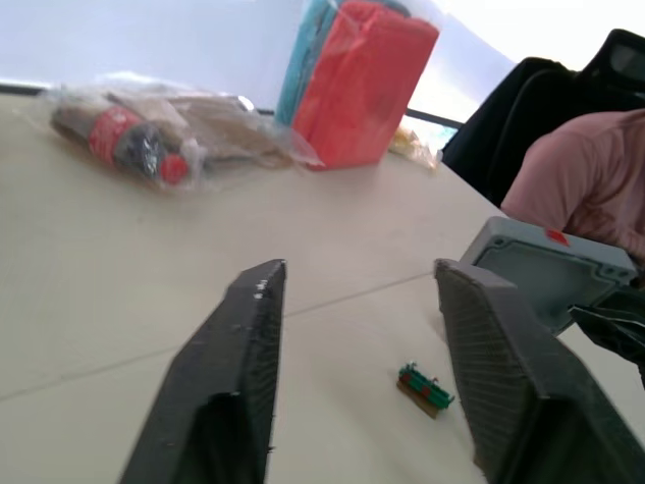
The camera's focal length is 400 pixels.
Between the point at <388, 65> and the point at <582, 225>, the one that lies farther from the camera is the point at <582, 225>.
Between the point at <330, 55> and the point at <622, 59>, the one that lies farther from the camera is the point at <622, 59>.
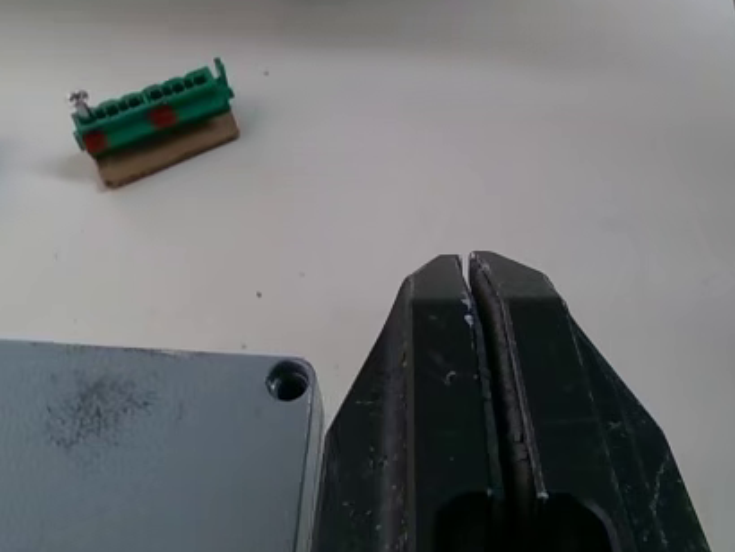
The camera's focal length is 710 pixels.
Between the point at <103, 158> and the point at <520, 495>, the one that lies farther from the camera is the point at <103, 158>.
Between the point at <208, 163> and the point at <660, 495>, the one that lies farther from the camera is the point at <208, 163>.
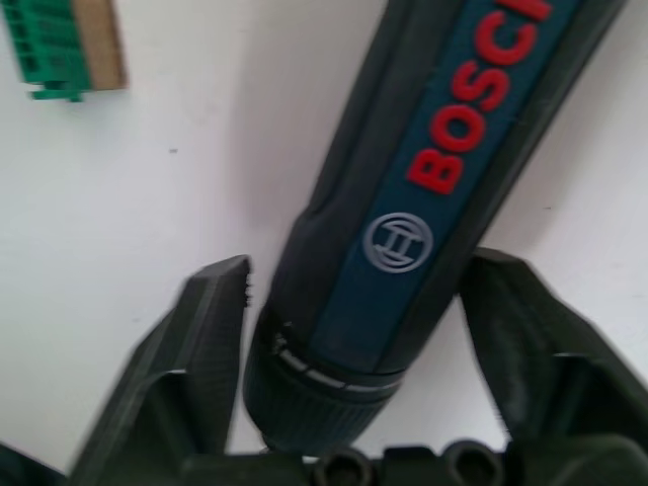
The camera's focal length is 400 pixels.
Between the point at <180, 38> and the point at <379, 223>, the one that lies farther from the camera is the point at <180, 38>.
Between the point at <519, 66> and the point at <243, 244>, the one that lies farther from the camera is the point at <243, 244>.
